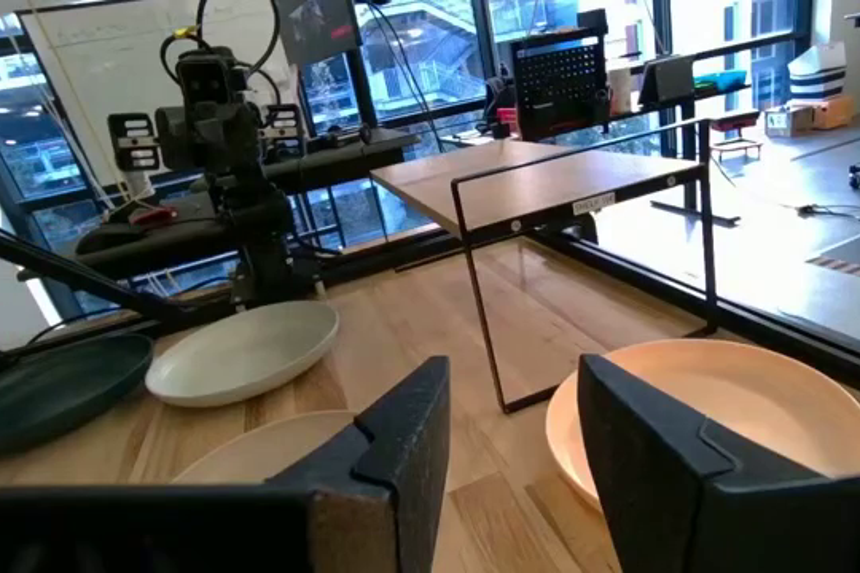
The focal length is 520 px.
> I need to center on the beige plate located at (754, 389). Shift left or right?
Right, judging by the image.
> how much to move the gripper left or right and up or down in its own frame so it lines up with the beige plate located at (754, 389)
Move the gripper 0.190 metres right and 0.138 metres down.
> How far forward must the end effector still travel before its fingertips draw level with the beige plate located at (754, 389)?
Around 0.218 metres forward.
